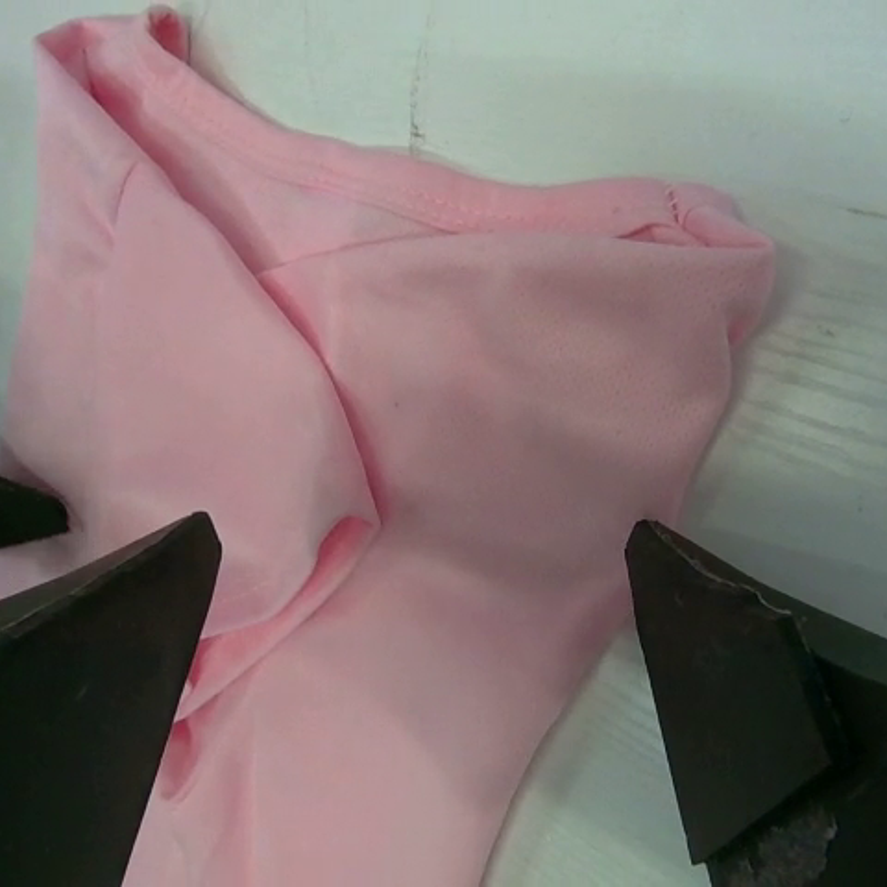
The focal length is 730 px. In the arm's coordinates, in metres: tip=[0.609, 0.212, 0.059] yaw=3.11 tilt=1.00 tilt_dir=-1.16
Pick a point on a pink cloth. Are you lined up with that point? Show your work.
Pink cloth: at (424, 379)
Spot straight below the gripper: (495, 521)
Offset right in the picture ≈ -0.020 m
Offset up in the picture ≈ 0.034 m
Picture right, in the arm's axes = (cos(yaw), sin(yaw)) = (cos(3.11), sin(3.11)) = (-1.000, 0.032)
Picture up, in the arm's axes = (-sin(yaw), cos(yaw)) = (-0.032, -1.000)
Move = offset right * picture right + offset up * picture up = -0.020 * (-1.000, 0.032) + 0.034 * (-0.032, -1.000) = (0.019, -0.035) m
Goal = tip + move = (0.609, 0.212) + (0.019, -0.035) = (0.628, 0.177) m
Length of the move = sqrt(0.019^2 + (-0.035)^2) = 0.040 m
Lined up (within 0.02 m)? 0.040 >= 0.02, so no
